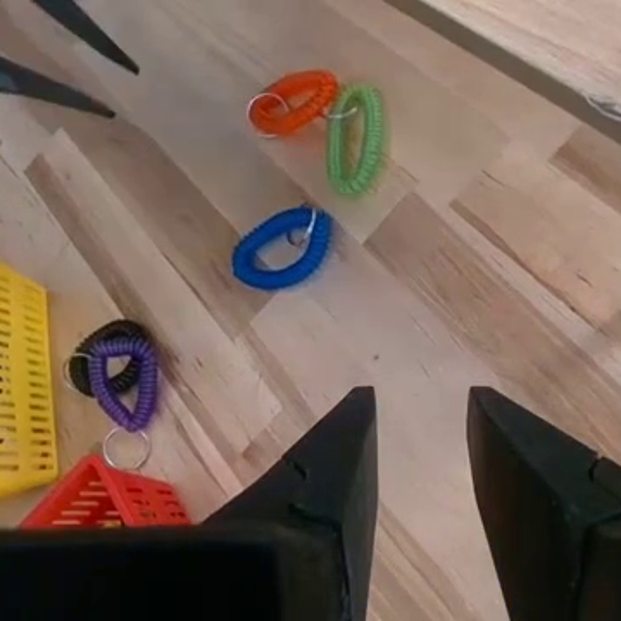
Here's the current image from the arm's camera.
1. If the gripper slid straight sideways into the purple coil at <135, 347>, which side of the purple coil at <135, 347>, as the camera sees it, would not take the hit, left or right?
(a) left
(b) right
a
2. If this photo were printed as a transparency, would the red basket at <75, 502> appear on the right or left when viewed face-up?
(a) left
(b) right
a
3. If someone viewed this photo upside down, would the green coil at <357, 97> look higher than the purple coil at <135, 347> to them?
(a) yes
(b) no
b
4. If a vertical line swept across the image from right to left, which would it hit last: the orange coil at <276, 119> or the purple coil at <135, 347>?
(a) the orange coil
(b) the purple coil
b
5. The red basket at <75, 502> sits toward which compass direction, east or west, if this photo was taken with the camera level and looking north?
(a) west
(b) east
a
